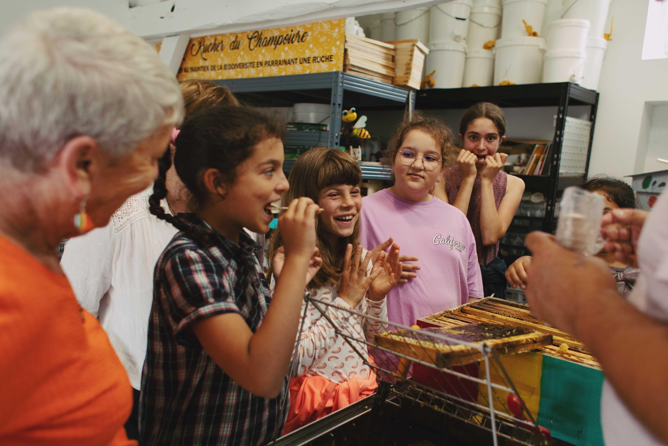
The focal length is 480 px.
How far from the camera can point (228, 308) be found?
79 cm

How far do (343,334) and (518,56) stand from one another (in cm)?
330

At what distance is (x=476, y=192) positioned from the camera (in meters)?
2.46

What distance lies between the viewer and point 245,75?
10.8ft

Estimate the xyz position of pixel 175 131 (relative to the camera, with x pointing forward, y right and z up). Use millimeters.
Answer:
(988, -327, 189)

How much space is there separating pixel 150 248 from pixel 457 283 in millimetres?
1197

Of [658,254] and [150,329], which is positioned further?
[150,329]

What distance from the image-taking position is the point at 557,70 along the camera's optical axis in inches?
127

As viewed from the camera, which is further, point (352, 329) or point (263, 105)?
point (263, 105)

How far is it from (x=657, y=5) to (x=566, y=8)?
65 centimetres

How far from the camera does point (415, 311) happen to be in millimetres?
1809

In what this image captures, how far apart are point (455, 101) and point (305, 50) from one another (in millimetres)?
1432

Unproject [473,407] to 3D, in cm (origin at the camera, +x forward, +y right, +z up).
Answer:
(104, 30, -40)

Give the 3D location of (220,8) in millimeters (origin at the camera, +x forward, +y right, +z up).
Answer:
(3326, -792, 1487)

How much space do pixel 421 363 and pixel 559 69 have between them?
3134 mm

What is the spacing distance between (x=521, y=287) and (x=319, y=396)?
2.21 ft

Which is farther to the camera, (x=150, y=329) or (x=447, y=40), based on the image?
(x=447, y=40)

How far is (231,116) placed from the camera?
37.3 inches

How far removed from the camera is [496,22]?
3.86 meters

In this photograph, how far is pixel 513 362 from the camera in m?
1.00

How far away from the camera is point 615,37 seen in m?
3.52

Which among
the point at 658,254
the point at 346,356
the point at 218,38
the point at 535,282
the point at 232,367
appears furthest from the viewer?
the point at 218,38

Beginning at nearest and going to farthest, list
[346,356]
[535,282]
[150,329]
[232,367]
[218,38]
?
[535,282] < [232,367] < [150,329] < [346,356] < [218,38]
